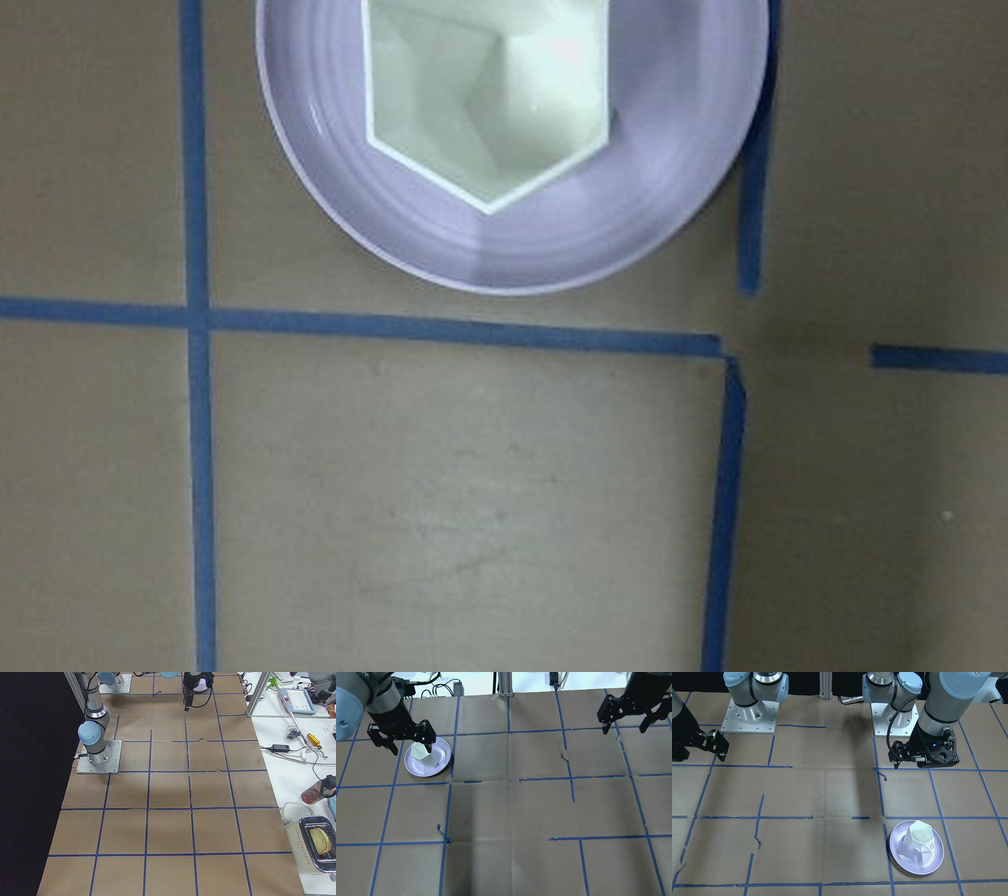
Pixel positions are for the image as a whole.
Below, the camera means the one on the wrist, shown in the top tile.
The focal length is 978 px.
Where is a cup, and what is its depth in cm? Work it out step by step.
Position in the image: (490, 83)
Endpoints: (366, 59), (607, 59)
Size in pixels = 607 - 366 = 241 px
Real size: about 9.6 cm
Depth = focal length * real size / size in pixels = 978 * 9.6 / 241 = 39.0 cm
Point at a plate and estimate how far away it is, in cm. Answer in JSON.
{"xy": [675, 168], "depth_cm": 39.8}
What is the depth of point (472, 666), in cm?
46.2
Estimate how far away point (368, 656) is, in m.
0.464
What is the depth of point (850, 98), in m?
0.398
